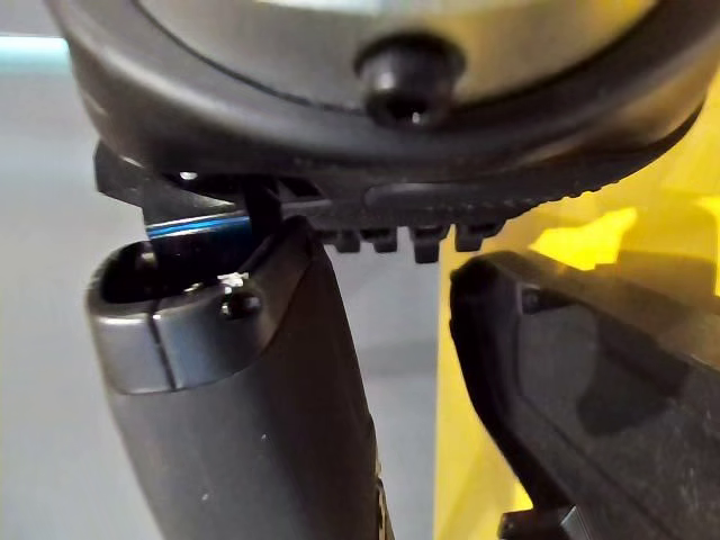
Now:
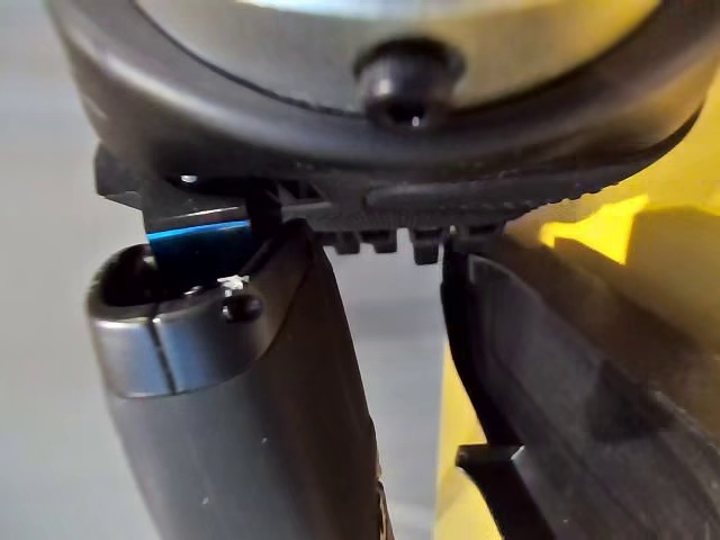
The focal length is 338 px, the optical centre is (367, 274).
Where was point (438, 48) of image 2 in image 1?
on the gripper
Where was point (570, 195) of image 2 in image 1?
on the gripper
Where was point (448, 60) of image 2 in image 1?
on the gripper
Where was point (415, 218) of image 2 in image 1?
on the gripper
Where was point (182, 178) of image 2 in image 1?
on the gripper
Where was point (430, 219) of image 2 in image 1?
on the gripper
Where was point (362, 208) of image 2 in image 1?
on the gripper
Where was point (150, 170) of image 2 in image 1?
on the gripper
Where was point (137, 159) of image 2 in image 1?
on the gripper
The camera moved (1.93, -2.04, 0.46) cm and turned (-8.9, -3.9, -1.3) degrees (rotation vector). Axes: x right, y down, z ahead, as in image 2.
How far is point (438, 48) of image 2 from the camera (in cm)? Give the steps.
In image 1: it moves with the camera, so can't triangulate
Estimated depth ≈ 4.7 cm
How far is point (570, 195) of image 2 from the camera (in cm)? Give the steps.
In image 1: it moves with the camera, so can't triangulate
Estimated depth ≈ 6.1 cm
